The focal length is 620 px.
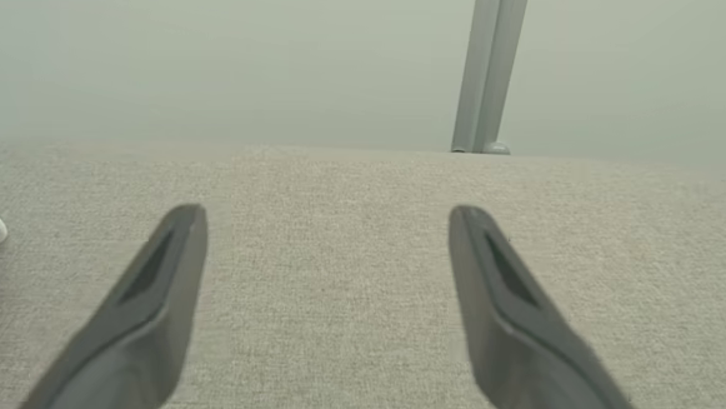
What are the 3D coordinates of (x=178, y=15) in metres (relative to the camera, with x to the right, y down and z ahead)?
(-0.231, -0.238, 0.743)

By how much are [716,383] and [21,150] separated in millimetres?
493

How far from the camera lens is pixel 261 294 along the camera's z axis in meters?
0.321

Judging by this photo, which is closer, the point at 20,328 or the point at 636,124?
the point at 20,328

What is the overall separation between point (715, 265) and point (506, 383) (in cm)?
36.0

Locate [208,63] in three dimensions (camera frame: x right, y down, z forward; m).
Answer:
(-0.201, -0.185, 0.776)

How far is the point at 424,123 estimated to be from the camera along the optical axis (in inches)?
33.29

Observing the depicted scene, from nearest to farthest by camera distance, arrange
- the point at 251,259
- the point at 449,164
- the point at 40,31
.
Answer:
1. the point at 251,259
2. the point at 449,164
3. the point at 40,31

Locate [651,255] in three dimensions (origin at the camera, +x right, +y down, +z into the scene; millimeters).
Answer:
(177, 31, 391)

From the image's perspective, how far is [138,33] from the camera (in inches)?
29.44

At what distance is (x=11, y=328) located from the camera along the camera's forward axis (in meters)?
0.285

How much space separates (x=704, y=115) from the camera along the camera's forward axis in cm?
88.9

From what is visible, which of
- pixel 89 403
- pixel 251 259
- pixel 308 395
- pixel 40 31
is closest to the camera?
pixel 89 403

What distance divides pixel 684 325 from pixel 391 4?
55.1 cm

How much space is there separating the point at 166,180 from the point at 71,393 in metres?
0.381

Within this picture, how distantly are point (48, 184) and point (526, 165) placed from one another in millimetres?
371

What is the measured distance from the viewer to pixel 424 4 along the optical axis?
770 mm

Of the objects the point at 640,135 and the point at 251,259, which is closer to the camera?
the point at 251,259

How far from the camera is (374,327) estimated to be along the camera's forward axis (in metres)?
0.307

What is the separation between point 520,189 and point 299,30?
417 mm

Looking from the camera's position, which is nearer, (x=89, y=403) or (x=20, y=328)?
(x=89, y=403)

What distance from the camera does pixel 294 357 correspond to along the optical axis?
28.6 centimetres

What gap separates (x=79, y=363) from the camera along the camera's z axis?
69mm
